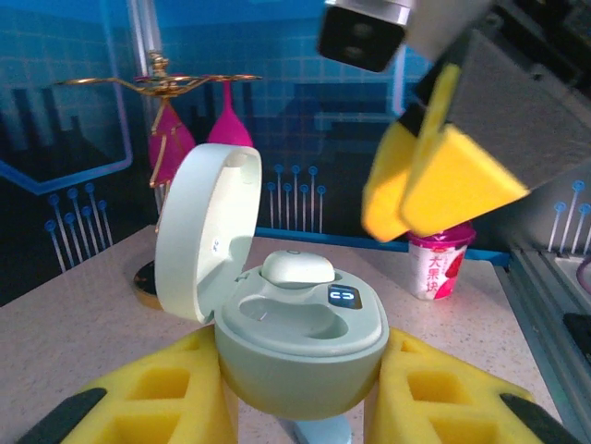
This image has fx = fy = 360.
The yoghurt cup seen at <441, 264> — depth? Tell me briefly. Its depth is about 48.3 cm.
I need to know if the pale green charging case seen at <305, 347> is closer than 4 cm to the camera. No.
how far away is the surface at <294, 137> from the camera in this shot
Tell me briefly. 71.9 cm.
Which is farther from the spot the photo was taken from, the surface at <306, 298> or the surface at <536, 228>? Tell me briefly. The surface at <536, 228>.
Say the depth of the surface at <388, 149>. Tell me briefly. About 19.2 cm from the camera.
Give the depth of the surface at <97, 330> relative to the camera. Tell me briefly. 46.2 cm, roughly.
